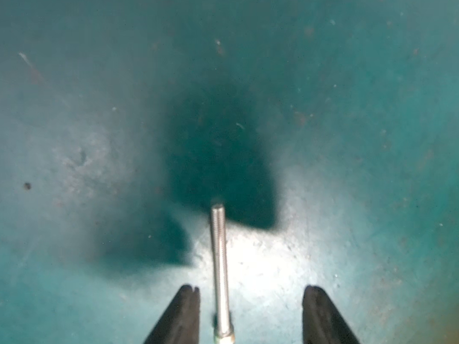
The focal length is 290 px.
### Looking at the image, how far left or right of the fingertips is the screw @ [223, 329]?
Left 1.2cm

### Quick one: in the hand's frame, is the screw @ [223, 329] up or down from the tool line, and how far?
Down 2.6cm

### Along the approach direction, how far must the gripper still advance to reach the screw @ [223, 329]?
0.8cm

